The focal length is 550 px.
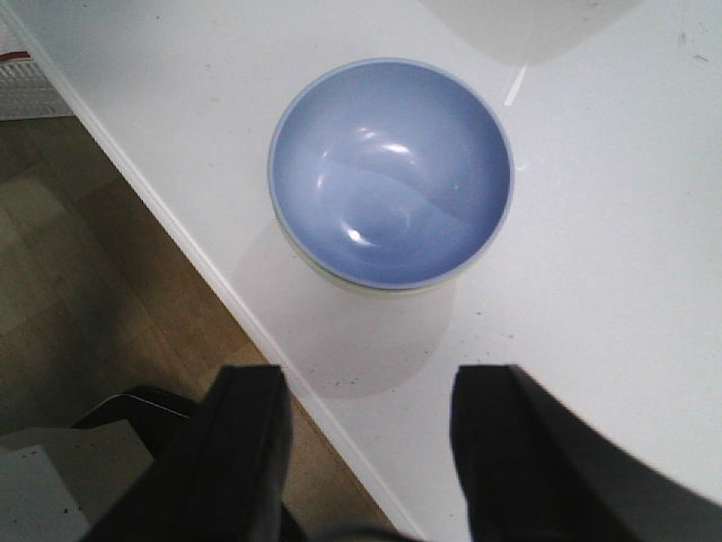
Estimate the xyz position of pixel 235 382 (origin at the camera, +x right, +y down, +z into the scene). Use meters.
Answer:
(-0.023, 0.023, 0.103)

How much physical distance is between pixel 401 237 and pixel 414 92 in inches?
3.61

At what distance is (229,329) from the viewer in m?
1.251

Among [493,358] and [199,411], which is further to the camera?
[493,358]

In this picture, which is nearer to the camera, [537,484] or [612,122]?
[537,484]

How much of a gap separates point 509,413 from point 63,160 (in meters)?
1.558

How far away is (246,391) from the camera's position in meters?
0.100

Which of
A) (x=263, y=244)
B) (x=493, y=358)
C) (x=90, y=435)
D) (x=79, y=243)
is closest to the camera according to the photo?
(x=493, y=358)

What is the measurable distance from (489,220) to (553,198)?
10.4 centimetres

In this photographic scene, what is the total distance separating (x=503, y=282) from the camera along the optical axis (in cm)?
37.1

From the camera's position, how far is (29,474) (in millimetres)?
642

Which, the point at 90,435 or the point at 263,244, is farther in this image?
the point at 90,435

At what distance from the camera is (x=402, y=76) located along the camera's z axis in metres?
0.320

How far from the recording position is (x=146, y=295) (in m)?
1.278

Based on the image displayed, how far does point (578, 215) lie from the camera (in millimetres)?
396

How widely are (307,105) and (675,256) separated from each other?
270 mm

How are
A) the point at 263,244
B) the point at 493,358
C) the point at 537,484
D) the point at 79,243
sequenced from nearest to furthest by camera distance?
the point at 537,484, the point at 493,358, the point at 263,244, the point at 79,243

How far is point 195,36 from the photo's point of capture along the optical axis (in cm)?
44.5

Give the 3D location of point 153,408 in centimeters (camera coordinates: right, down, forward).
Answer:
(-37.4, 27.6, 102.9)

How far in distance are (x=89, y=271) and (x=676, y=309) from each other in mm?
1246

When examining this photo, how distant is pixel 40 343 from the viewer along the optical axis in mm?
1224

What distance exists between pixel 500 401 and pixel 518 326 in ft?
0.899

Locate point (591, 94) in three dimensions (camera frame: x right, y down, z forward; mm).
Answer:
(185, -129, 441)
